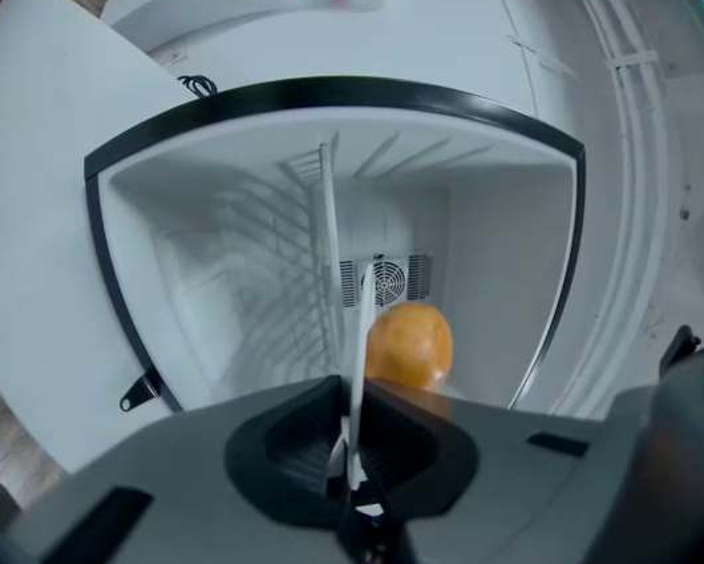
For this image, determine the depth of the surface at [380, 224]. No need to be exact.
32 centimeters
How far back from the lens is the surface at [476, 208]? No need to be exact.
26 centimeters
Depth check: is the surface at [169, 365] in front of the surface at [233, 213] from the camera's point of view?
yes
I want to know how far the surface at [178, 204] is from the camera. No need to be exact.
16 centimeters
